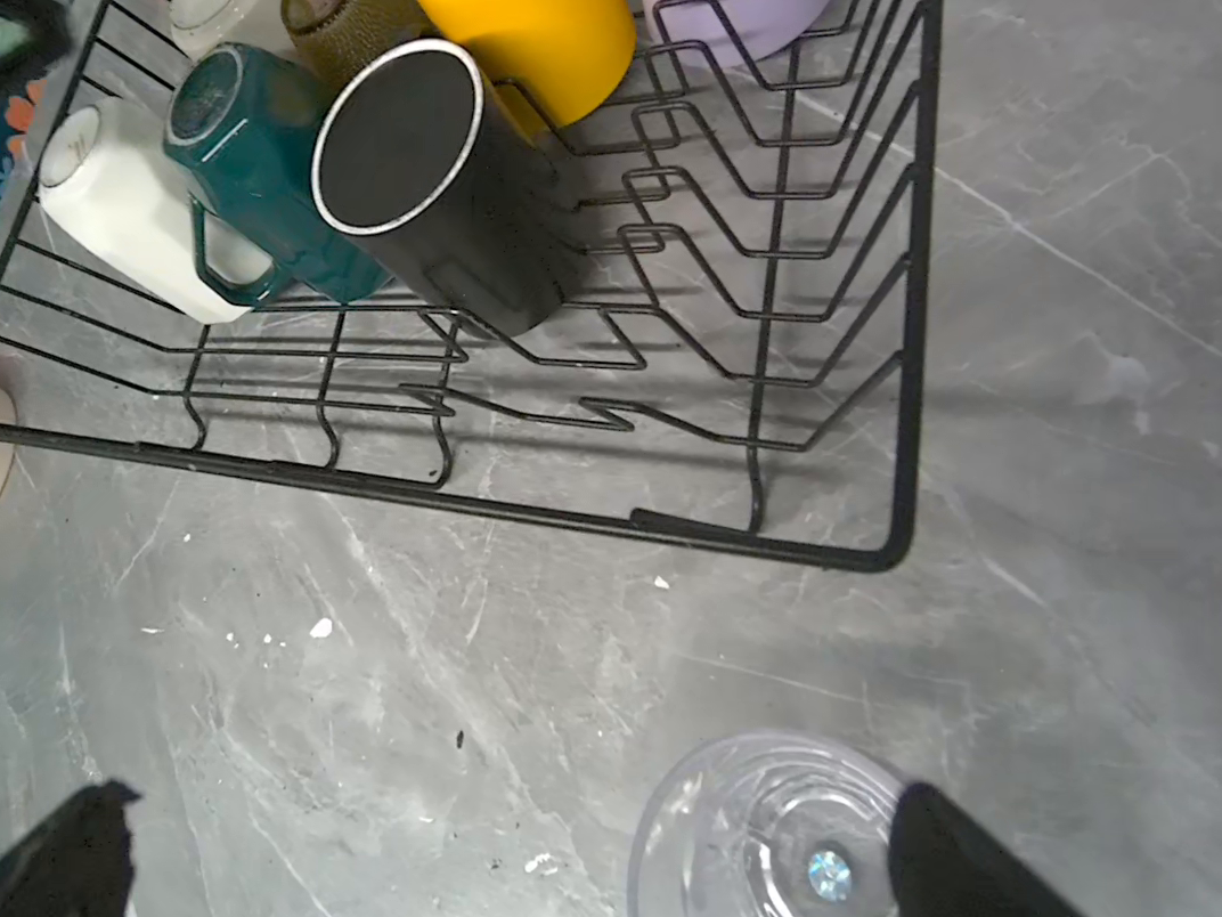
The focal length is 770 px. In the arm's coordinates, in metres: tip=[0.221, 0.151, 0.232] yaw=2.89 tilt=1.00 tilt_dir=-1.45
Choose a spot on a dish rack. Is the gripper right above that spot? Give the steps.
Dish rack: at (702, 411)
Spot straight below the gripper: (805, 780)
Gap right in the image ≈ -0.019 m
Gap up in the image ≈ 0.134 m
Image right, in the arm's axes = (cos(yaw), sin(yaw)) = (cos(2.89), sin(2.89)) = (-0.969, 0.249)
Image up, in the arm's axes = (-sin(yaw), cos(yaw)) = (-0.249, -0.969)
Move = gap right * image right + gap up * image up = -0.019 * (-0.969, 0.249) + 0.134 * (-0.249, -0.969) = (-0.015, -0.135) m
New position = tip + move = (0.221, 0.151) + (-0.015, -0.135) = (0.206, 0.016) m
Distance to move = sqrt((-0.015)^2 + (-0.135)^2) = 0.136 m
Lined up (within 0.02 m)? 0.136 >= 0.02, so no
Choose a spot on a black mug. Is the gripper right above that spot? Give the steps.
Black mug: at (429, 177)
Spot straight below the gripper: (805, 780)
Gap right in the image ≈ -0.075 m
Gap up in the image ≈ 0.185 m
Image right, in the arm's axes = (cos(yaw), sin(yaw)) = (cos(2.89), sin(2.89)) = (-0.969, 0.249)
Image up, in the arm's axes = (-sin(yaw), cos(yaw)) = (-0.249, -0.969)
Move = gap right * image right + gap up * image up = -0.075 * (-0.969, 0.249) + 0.185 * (-0.249, -0.969) = (0.027, -0.198) m
New position = tip + move = (0.221, 0.151) + (0.027, -0.198) = (0.248, -0.047) m
Distance to move = sqrt(0.027^2 + (-0.198)^2) = 0.200 m
Lined up (within 0.02 m)? 0.200 >= 0.02, so no
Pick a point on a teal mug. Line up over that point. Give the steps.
Teal mug: at (246, 111)
Spot straight below the gripper: (805, 780)
Gap right in the image ≈ -0.159 m
Gap up in the image ≈ 0.239 m
Image right, in the arm's axes = (cos(yaw), sin(yaw)) = (cos(2.89), sin(2.89)) = (-0.969, 0.249)
Image up, in the arm's axes = (-sin(yaw), cos(yaw)) = (-0.249, -0.969)
Move = gap right * image right + gap up * image up = -0.159 * (-0.969, 0.249) + 0.239 * (-0.249, -0.969) = (0.095, -0.271) m
New position = tip + move = (0.221, 0.151) + (0.095, -0.271) = (0.316, -0.120) m
Distance to move = sqrt(0.095^2 + (-0.271)^2) = 0.287 m
Already lined up (within 0.02 m)? 0.287 >= 0.02, so no
